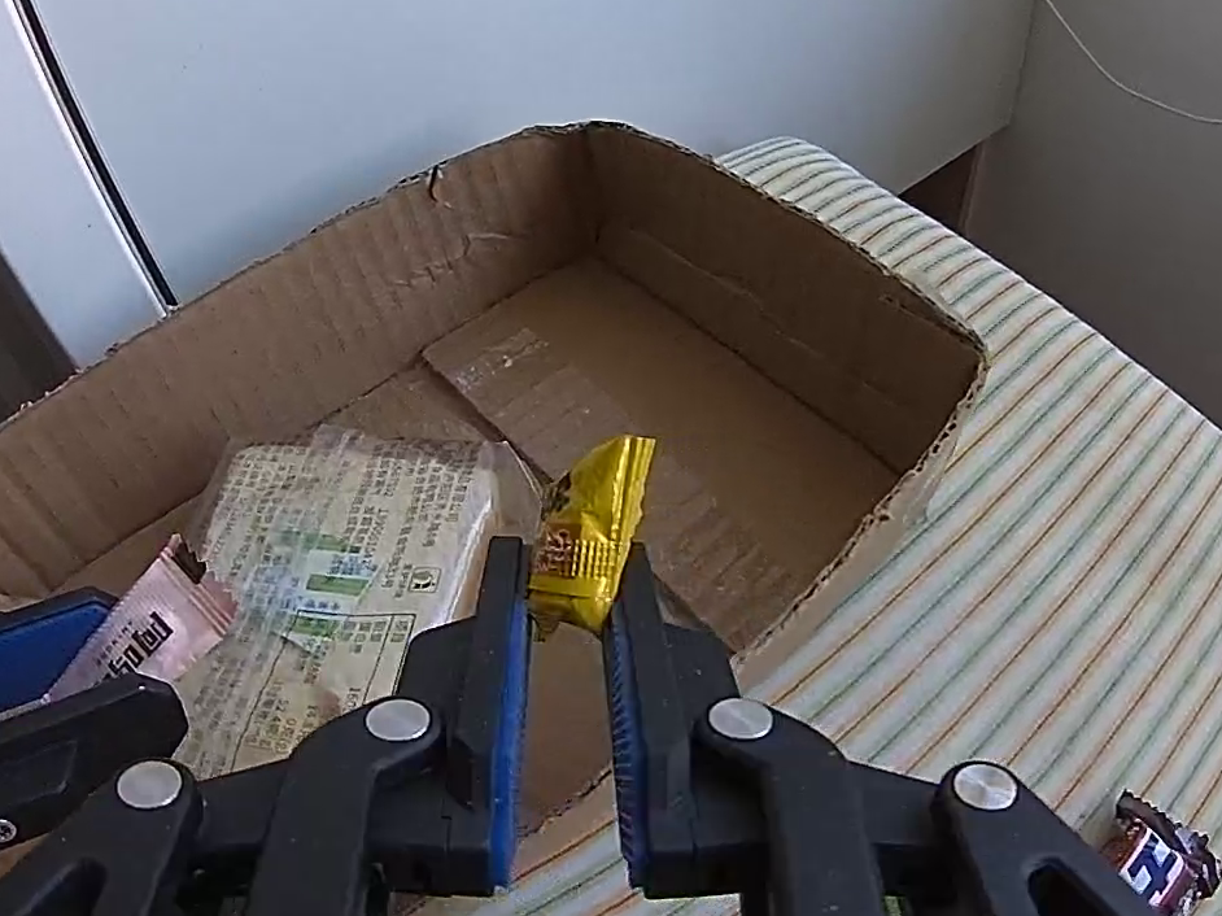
Does moving the yellow snack packet at (589, 513) to where the cardboard box at (561, 289) is mean moving it farther from the camera or closer to the camera?
Farther
Quick check: is the yellow snack packet at (589, 513) too wide for fingers that open to 0.03 m? Reply YES or NO.
NO
Moving the cardboard box at (561, 289) toward the yellow snack packet at (589, 513): up or down, as seen in the picture?
Down
